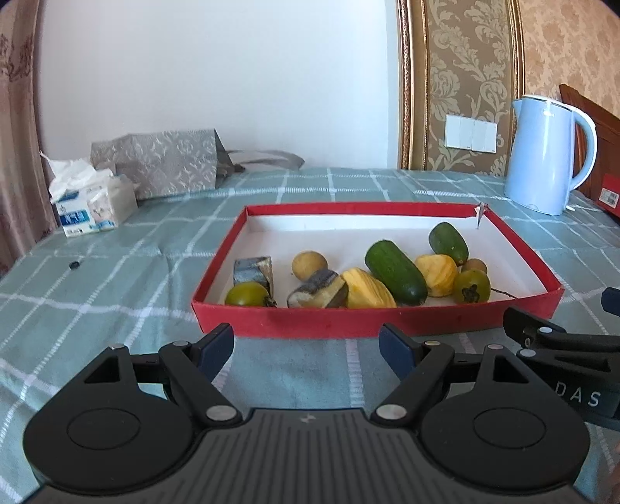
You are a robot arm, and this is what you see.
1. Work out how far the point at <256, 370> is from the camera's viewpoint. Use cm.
Maybe 18.4 centimeters.
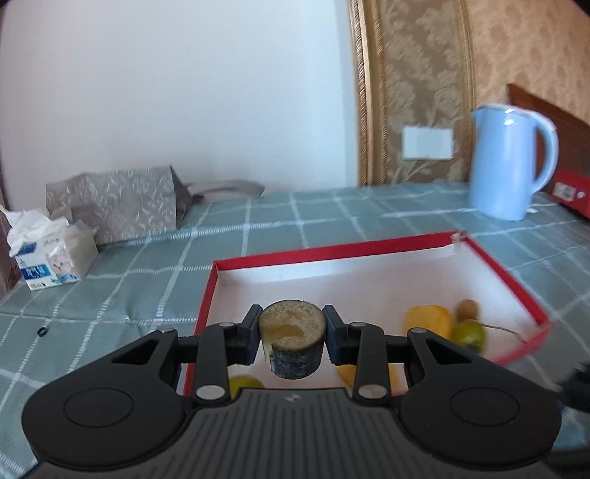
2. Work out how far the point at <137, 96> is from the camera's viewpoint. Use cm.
Maybe 58.9 centimeters.
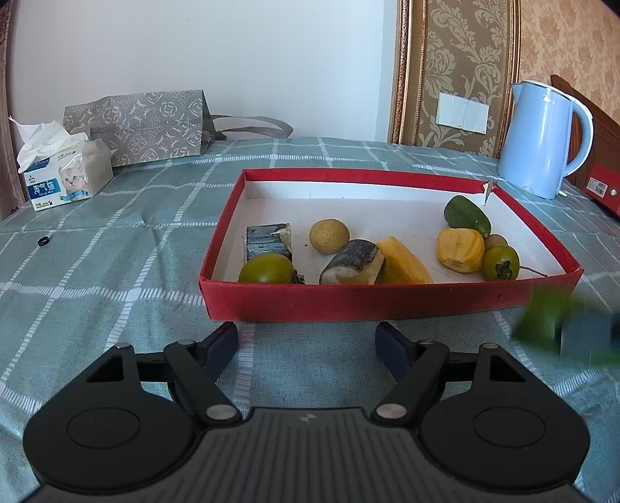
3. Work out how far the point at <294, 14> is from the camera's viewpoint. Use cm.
Maybe 54.2 centimeters.
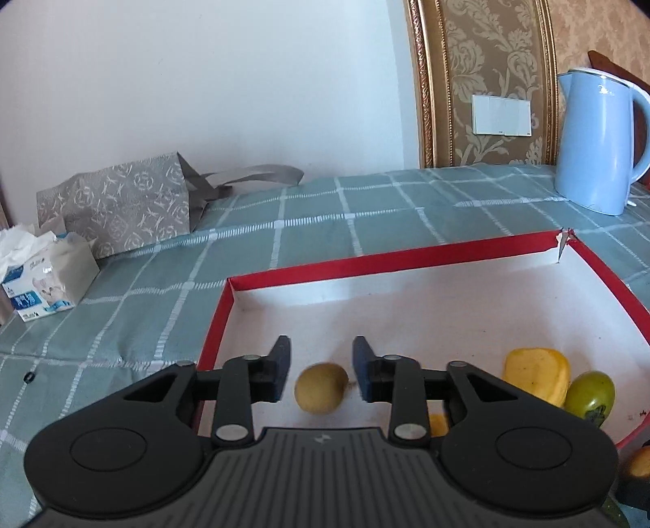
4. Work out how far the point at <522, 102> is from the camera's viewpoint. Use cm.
Maybe 50.5 centimeters.
